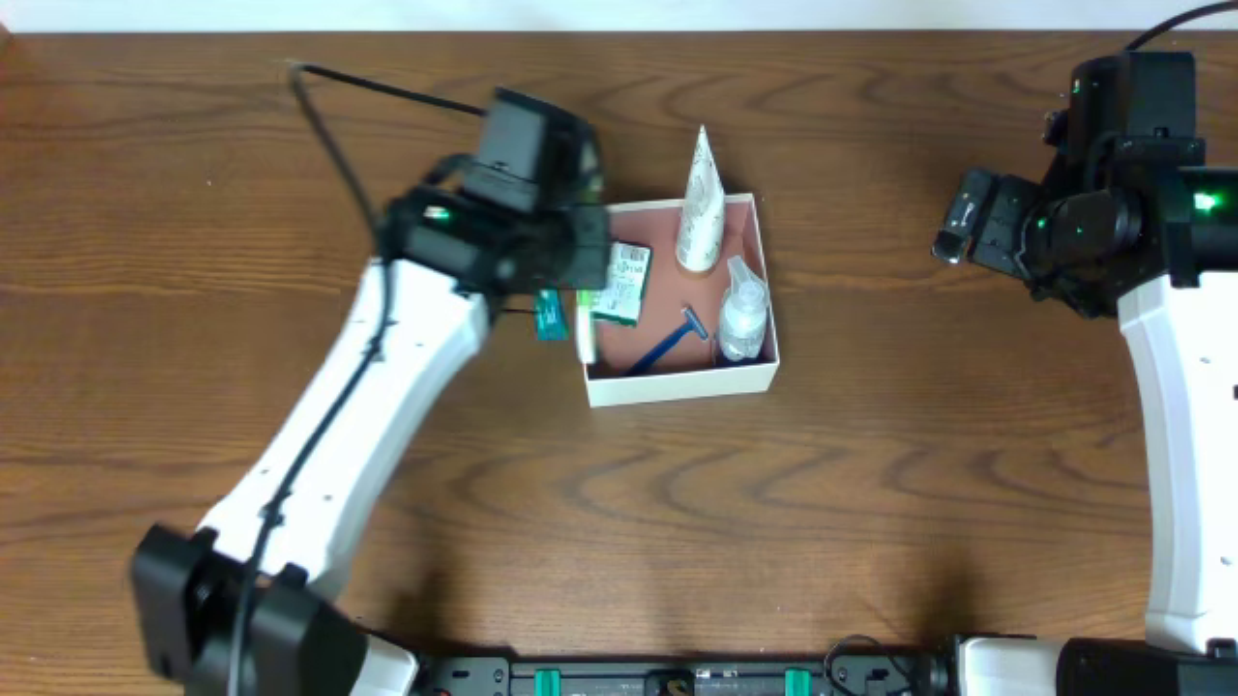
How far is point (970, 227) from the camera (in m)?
0.636
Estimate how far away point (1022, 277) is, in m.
0.616
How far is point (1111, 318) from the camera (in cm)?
63.4
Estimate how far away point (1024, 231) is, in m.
0.602
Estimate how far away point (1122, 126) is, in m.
0.495
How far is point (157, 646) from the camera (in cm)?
44.1
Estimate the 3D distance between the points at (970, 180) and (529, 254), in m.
0.329
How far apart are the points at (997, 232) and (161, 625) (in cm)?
56.3
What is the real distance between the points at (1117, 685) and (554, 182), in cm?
42.2
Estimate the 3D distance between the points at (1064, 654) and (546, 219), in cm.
41.8
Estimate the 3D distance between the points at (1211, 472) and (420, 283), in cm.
40.2
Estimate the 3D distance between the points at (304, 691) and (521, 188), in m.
0.307
